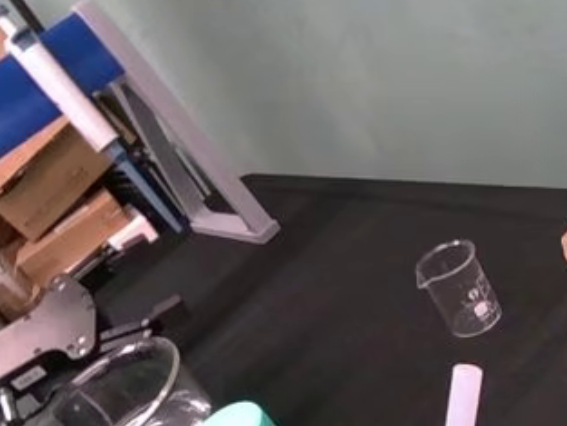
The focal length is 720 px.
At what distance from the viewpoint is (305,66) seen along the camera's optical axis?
1.204 m

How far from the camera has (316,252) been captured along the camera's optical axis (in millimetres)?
644

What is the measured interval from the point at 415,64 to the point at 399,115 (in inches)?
4.67

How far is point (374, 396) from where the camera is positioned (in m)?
0.435

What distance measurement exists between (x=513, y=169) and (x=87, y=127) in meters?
0.591

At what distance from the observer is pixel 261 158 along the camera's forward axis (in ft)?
5.181

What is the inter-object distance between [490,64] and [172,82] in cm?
92.0

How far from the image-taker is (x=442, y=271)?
1.459ft

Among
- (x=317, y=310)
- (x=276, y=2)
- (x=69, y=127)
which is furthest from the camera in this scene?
(x=69, y=127)

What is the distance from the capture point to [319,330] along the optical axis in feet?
1.748

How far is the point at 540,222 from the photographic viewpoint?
0.495 meters

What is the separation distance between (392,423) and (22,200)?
1642mm

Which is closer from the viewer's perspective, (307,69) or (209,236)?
(209,236)

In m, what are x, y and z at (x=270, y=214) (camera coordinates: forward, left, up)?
(0.781, 0.013, -0.003)

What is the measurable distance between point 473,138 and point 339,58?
0.822 feet

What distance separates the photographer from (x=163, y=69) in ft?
5.412

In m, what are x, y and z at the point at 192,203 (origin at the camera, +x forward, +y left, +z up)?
(0.842, 0.104, 0.009)

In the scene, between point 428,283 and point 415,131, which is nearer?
point 428,283

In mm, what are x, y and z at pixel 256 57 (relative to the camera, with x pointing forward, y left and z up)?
(1305, 46, 274)

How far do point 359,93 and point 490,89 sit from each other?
27.0 centimetres

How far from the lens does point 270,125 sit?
56.77 inches

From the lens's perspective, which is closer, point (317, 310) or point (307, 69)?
point (317, 310)

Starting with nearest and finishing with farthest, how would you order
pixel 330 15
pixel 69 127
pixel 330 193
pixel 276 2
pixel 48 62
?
pixel 48 62, pixel 330 193, pixel 330 15, pixel 276 2, pixel 69 127
